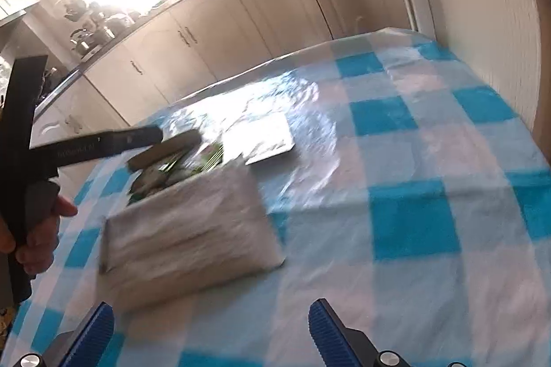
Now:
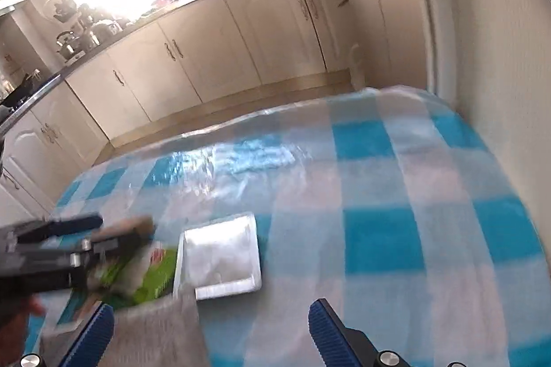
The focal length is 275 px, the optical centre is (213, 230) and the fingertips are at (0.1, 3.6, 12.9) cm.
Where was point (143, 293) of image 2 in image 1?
[200, 170]
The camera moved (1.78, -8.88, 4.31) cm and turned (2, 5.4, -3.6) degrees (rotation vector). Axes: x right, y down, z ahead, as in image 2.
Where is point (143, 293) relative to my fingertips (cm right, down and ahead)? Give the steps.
Same point in image 1: (200, 170)
Lens distortion: small
Corrected for the turn = (200, 170) rotated by (-2, -5.4, 3.6) degrees = (178, 178)
Disparity in y = 178 - 293 = -115 px
Pixels from centre = 178 - 230 = -52 px
Depth = (focal length * move down - pixels from centre * move ahead) / disparity = (275 * (-8.88) - (-52) * 4.31) / (-115) = (-2442 - (-224.12)) / (-115) = -2217.88 / (-115) = 19.3 cm
Right of the camera: about -5.2 cm
Down from the camera: about 4.6 cm
Offset = (right, down, depth) - fingertips = (-5.2, 4.6, 19.3) - (0.1, 3.6, 12.9) = (-5.3, 1.0, 6.4) cm
Between the fingers? no
